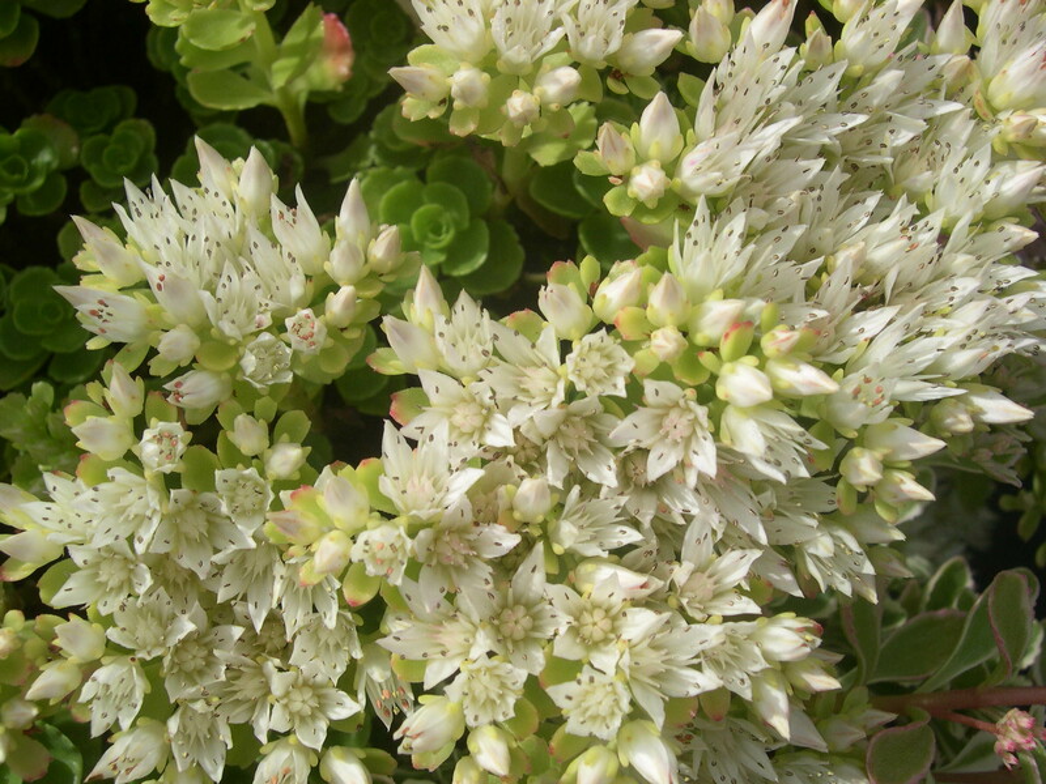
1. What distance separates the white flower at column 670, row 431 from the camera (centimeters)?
about 15.5 cm
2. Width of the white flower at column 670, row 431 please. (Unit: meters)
about 0.012 m
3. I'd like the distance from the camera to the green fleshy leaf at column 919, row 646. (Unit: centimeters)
about 20.1 cm
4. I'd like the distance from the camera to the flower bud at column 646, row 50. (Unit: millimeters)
about 167 mm
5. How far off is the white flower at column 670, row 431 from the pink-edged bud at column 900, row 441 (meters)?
about 0.027 m
